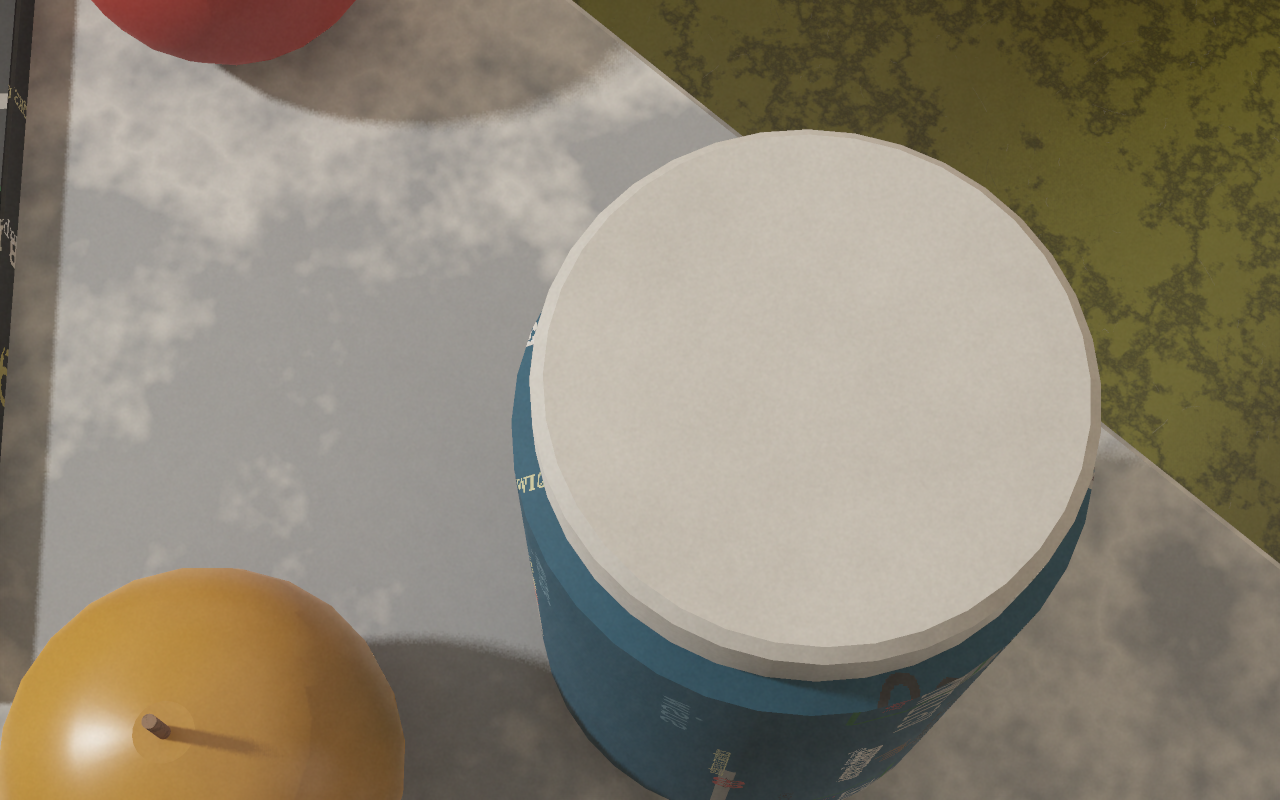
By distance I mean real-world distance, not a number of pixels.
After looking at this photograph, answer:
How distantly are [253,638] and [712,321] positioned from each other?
0.113 meters

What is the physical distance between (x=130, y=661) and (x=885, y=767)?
0.467 ft

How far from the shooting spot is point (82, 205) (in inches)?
16.40

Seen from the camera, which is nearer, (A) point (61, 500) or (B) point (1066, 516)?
(B) point (1066, 516)

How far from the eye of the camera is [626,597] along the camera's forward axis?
248 mm

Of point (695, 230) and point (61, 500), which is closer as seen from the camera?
point (695, 230)

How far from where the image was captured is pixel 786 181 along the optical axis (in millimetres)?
265

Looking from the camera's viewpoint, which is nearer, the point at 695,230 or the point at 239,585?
the point at 695,230

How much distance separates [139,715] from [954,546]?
0.482 feet

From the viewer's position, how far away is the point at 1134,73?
1.429m

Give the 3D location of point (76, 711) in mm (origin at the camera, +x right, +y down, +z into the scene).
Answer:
(-98, 54, 309)

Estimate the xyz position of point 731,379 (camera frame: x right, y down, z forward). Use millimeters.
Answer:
(13, -3, 254)

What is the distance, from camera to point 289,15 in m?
0.393

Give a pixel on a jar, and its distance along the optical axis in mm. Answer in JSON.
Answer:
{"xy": [796, 460], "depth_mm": 250}

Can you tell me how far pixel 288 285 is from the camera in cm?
41.0

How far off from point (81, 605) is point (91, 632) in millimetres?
67

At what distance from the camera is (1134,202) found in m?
1.388

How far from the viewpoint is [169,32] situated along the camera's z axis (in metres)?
0.391
